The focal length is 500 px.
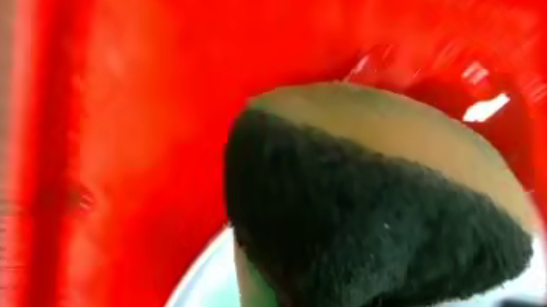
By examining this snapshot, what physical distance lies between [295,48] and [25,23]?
8.1 cm

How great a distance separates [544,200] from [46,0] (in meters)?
0.23

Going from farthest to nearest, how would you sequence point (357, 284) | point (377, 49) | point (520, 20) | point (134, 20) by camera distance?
point (520, 20), point (377, 49), point (134, 20), point (357, 284)

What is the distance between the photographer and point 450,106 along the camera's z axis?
201 millimetres

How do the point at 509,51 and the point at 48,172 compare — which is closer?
the point at 48,172

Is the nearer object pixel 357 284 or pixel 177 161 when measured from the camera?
pixel 357 284

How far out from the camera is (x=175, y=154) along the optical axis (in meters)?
0.17

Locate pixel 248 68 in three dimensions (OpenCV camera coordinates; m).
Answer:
(-0.008, -0.028, 0.168)

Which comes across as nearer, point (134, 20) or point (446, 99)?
point (134, 20)

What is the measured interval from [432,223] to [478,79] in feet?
0.42

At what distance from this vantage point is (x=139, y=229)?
166 mm

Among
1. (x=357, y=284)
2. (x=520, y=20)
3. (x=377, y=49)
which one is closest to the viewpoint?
(x=357, y=284)

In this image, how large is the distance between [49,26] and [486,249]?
127 mm

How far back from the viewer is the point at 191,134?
0.17 metres

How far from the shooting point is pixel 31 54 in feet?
0.47

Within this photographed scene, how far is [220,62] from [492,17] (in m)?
0.12

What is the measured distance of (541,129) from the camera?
0.22 metres

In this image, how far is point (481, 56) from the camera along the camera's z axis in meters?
0.20

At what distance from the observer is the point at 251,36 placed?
0.542 ft

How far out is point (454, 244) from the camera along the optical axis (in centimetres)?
10.0

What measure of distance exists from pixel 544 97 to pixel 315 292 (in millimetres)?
184

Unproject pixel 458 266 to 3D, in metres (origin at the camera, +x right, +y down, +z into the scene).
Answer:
(0.038, 0.023, 0.100)

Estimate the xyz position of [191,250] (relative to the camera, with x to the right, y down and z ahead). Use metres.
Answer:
(-0.027, 0.033, 0.174)
